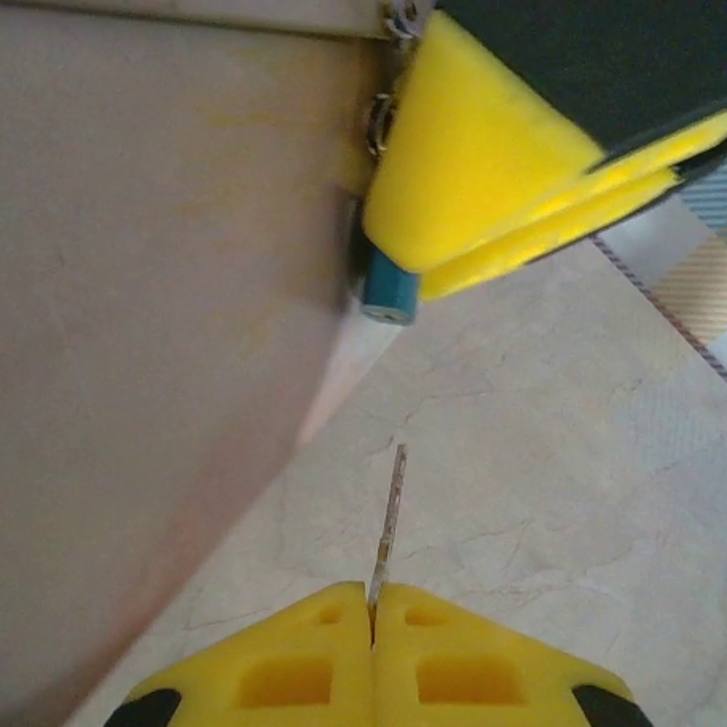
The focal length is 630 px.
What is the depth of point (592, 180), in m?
0.101
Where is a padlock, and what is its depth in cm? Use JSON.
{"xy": [389, 292], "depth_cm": 11.6}
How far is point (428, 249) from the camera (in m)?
0.109
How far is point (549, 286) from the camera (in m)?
0.529
